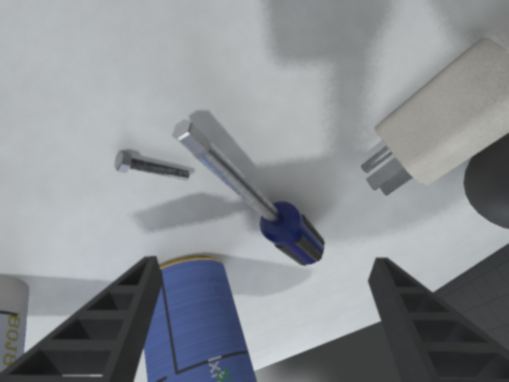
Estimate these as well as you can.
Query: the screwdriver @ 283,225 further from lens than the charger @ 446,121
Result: Yes
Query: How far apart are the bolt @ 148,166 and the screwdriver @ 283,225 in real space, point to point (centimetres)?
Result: I get 7.0 cm.
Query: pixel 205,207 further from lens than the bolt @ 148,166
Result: Yes
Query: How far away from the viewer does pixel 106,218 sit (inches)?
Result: Roughly 4.8 in from the viewpoint.
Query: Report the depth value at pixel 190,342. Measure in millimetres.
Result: Roughly 142 mm from the viewpoint.
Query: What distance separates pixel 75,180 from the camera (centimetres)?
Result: I'd estimate 10.1 cm.
